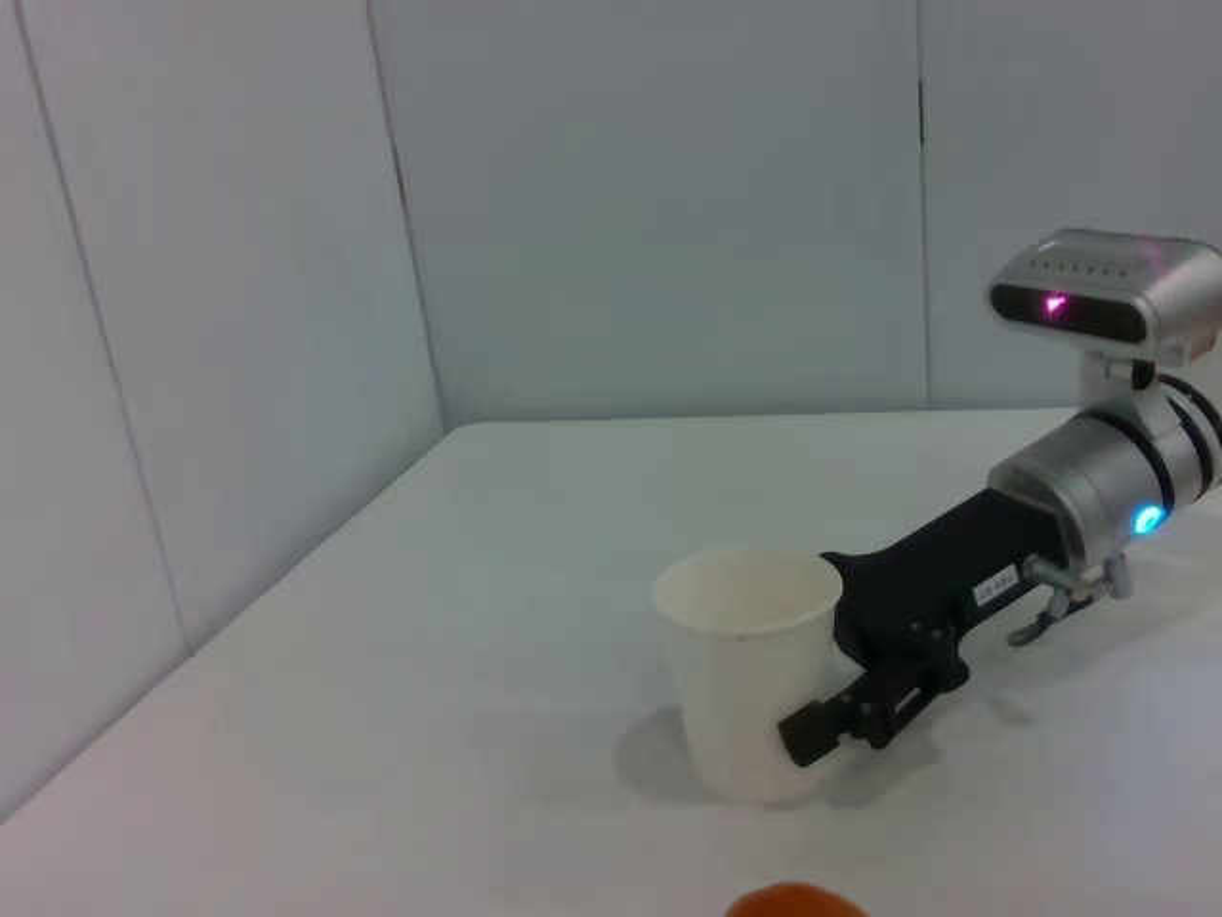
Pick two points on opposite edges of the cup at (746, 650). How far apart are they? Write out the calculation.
True span ~ 9.9 cm
Endpoints: (746, 549), (746, 803)
Span in the image = 803 - 549 = 254 px
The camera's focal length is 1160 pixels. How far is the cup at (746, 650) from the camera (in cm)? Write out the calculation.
Distance from the camera = focal length * true span / span in the image = 1160 * 9.9 / 254 = 45.2 cm
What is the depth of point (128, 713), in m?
0.575
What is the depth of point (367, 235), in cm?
84.2
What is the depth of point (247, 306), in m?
0.688
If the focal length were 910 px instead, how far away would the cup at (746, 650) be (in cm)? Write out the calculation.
Distance from the camera = focal length * true span / span in the image = 910 * 9.9 / 254 = 35.5 cm
